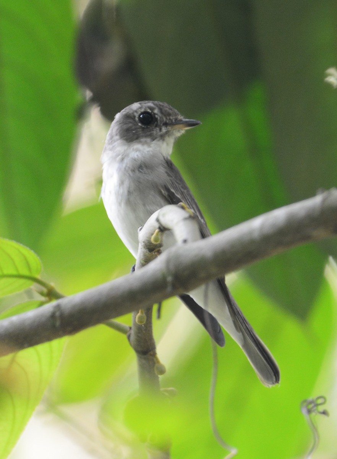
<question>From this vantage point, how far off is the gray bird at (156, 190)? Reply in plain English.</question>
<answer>Looking through the camera, the gray bird at (156, 190) is about 316 mm away.</answer>
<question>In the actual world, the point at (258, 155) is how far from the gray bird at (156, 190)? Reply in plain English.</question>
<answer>The direct distance between the point at (258, 155) and the gray bird at (156, 190) works out to 41 mm.</answer>
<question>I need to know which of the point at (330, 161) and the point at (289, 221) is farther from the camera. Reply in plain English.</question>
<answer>Of the two, the point at (330, 161) and the point at (289, 221), the farther is the point at (330, 161).</answer>
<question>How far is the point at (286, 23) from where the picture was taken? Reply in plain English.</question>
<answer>The point at (286, 23) appears at a camera distance of 302 mm.</answer>
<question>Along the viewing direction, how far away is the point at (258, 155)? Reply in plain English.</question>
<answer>Along the camera's viewing axis, the point at (258, 155) is 316 mm out.</answer>
